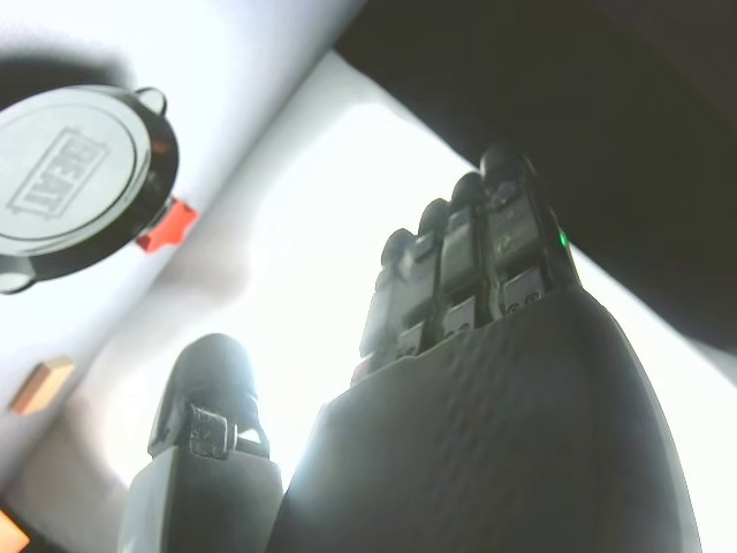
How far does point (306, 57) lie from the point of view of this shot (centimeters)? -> 41.2
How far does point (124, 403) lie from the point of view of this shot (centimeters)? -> 45.1
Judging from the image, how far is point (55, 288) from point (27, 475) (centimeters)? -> 31.0
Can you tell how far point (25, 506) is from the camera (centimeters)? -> 45.4
